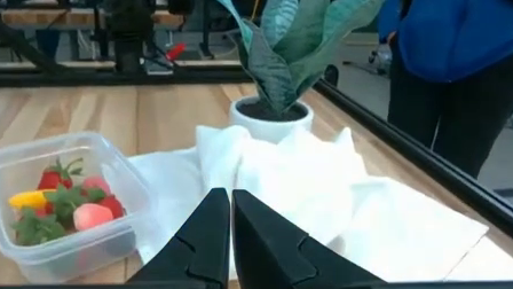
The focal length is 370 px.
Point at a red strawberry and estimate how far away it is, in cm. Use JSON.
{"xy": [58, 174], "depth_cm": 37.7}
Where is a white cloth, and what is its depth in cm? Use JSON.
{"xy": [392, 229], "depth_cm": 29.5}
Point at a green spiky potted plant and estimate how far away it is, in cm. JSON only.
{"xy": [287, 48], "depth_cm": 36.8}
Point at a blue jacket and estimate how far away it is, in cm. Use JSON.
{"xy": [463, 28], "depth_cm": 97.4}
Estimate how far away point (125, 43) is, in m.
0.70
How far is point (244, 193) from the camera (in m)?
0.10
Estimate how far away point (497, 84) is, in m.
1.00
